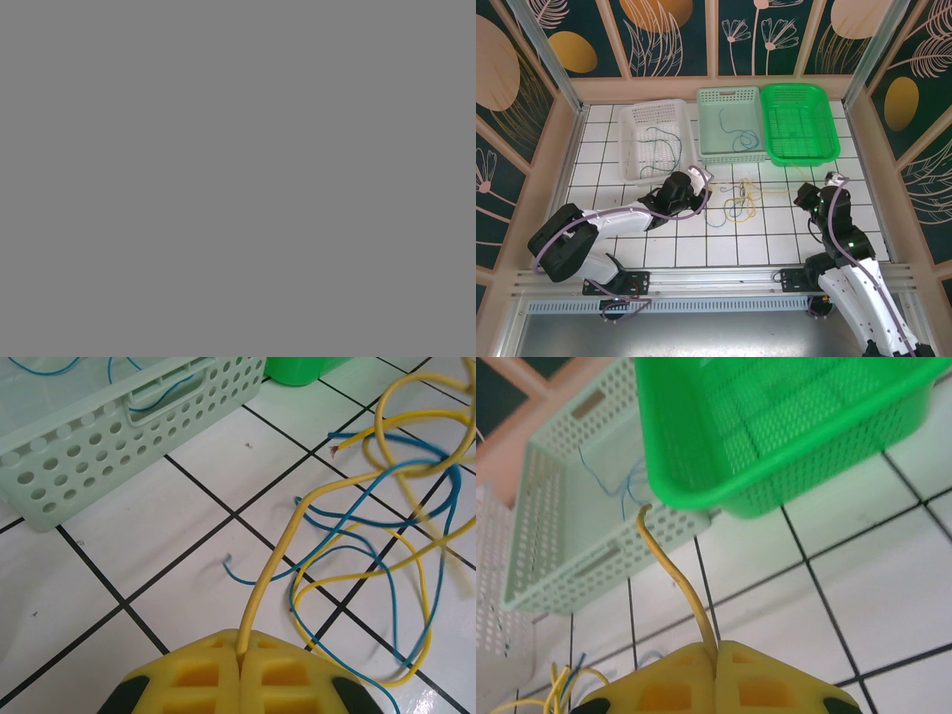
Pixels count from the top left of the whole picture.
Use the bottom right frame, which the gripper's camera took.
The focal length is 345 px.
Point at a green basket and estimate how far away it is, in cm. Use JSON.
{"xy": [777, 426], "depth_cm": 38.1}
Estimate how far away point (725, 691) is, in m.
0.066
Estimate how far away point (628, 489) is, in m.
0.486
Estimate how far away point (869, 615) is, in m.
0.251
